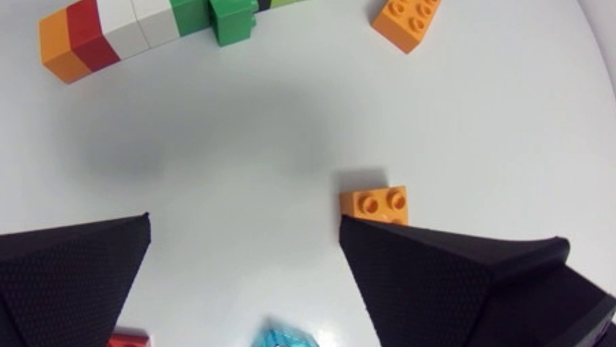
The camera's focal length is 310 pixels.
The depth of the point at column 490, row 57 is 8.3 inches.
The straight-line distance between the point at column 314, row 251 and the point at column 65, row 149 is 5.9 inches.
How much farther the point at column 65, row 149 is than the point at column 55, row 49 from the camera: 1.0 inches.
The point at column 144, row 238 is at a depth of 3.9 inches.
Relative to the camera, the point at column 208, row 272 sits at a depth of 5.9 inches.
Looking through the camera, the point at column 314, row 251 is about 6.4 inches away.
